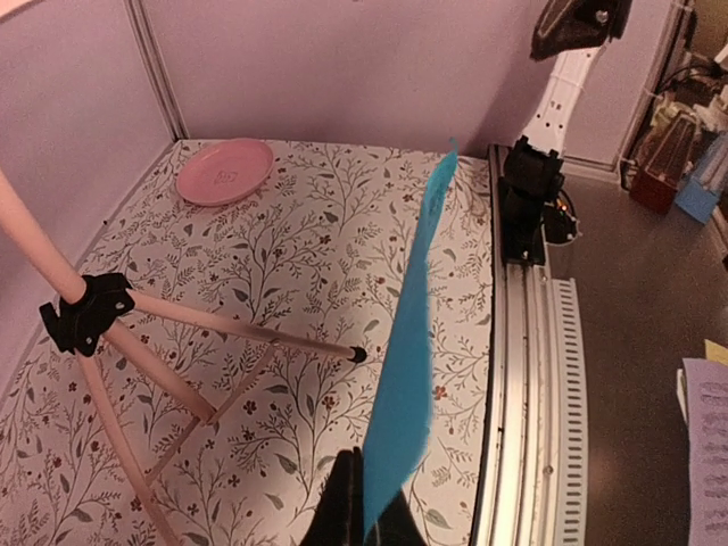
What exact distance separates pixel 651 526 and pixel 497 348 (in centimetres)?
31.5

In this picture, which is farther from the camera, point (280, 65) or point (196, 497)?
point (280, 65)

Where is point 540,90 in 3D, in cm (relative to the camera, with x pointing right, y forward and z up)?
(33.2, 61.3, 32.9)

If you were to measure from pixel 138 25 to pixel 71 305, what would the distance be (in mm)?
752

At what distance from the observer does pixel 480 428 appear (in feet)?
1.34

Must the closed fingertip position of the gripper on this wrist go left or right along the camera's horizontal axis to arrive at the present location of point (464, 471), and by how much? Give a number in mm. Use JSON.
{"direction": "right", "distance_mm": 114}

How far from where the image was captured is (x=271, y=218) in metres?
0.63

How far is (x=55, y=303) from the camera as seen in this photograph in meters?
0.55

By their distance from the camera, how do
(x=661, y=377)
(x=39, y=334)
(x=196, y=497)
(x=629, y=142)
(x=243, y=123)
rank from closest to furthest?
(x=196, y=497) → (x=661, y=377) → (x=39, y=334) → (x=629, y=142) → (x=243, y=123)

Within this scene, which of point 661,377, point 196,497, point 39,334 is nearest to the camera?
point 196,497

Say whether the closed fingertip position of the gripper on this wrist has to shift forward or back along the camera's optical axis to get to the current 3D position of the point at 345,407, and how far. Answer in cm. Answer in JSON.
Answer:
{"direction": "forward", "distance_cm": 34.0}

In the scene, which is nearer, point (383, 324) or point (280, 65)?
point (383, 324)

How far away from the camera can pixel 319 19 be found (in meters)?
0.60

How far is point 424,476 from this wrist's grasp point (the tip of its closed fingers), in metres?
0.34

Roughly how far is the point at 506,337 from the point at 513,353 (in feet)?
0.09

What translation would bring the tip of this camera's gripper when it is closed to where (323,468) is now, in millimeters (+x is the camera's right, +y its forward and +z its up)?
(-41, 296, -169)

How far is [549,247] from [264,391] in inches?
18.62

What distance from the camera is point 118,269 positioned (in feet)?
1.91

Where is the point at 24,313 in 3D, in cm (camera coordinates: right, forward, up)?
(-58.3, 49.4, -7.8)

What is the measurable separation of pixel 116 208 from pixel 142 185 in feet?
0.24

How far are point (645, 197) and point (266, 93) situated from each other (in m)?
0.81

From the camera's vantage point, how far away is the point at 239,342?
49.2 centimetres

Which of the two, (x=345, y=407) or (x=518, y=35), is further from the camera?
(x=518, y=35)

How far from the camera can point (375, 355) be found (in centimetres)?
47.4

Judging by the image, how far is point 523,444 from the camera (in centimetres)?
39.1

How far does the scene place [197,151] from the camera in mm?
785

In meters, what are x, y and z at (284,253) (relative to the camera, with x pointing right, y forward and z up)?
(-0.116, 0.586, 0.023)
